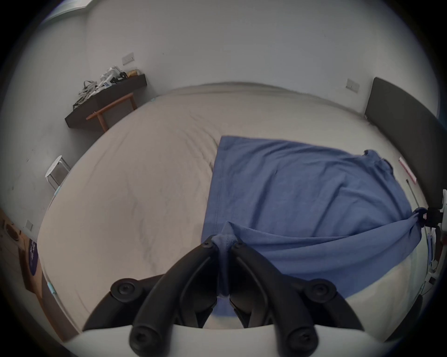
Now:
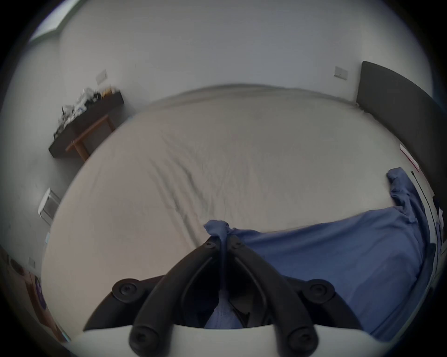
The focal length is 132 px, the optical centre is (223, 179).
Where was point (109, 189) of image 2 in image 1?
[136, 148]
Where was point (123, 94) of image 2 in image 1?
[147, 77]
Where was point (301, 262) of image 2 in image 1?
[298, 205]
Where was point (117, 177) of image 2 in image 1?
[145, 140]
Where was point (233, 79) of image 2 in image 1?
[252, 78]
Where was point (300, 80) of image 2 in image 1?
[313, 87]
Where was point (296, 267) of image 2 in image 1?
[294, 208]
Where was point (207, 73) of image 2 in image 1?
[228, 69]
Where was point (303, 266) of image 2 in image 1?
[300, 208]
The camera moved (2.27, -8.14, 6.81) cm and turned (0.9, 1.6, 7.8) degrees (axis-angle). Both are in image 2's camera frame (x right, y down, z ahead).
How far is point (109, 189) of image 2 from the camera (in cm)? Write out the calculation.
Match in image 1: (136, 148)
Lens distortion: too large to triangulate
Depth by eye ≈ 27.9 cm
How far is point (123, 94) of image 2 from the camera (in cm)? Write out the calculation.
Match in image 1: (147, 77)
Lens distortion: too large to triangulate
Depth by eye ≈ 82.8 cm
